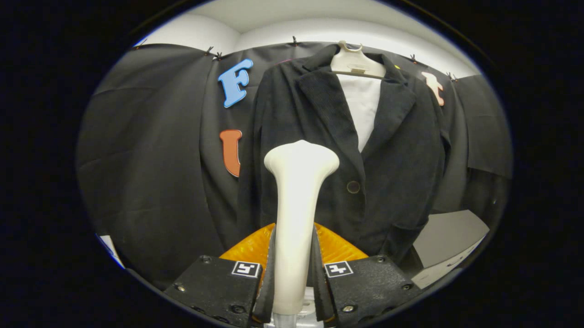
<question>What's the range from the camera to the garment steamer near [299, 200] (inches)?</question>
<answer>4.8 in</answer>
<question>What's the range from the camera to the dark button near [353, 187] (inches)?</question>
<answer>8.3 in</answer>
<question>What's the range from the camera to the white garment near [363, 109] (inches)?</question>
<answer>8.2 in</answer>
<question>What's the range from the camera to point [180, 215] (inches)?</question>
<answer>24.6 in</answer>
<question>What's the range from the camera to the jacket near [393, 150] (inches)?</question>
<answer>7.7 in</answer>
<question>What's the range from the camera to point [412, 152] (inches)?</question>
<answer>7.4 in</answer>
